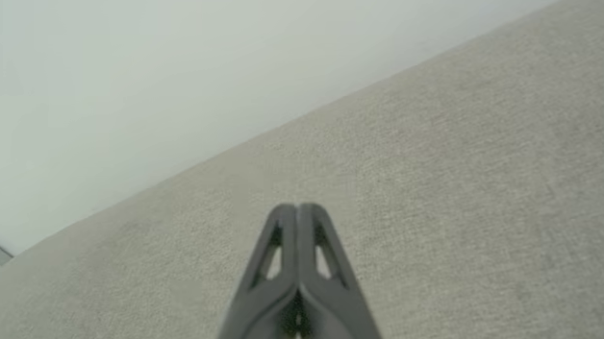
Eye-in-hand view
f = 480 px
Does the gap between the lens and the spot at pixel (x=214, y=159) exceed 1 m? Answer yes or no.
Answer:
No
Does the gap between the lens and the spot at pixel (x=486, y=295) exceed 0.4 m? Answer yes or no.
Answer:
No
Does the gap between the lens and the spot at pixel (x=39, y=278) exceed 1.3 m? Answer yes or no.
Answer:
No
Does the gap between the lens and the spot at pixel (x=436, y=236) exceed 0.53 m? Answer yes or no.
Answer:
No
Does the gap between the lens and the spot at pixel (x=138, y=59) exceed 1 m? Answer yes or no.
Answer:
No
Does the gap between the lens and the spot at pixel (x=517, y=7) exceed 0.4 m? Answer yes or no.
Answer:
Yes
